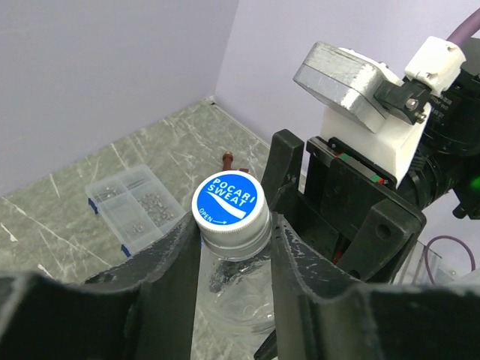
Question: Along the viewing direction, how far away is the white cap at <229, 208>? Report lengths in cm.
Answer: Approximately 12.6 centimeters.

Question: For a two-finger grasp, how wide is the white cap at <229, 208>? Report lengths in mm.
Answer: Somewhere near 27 millimeters.

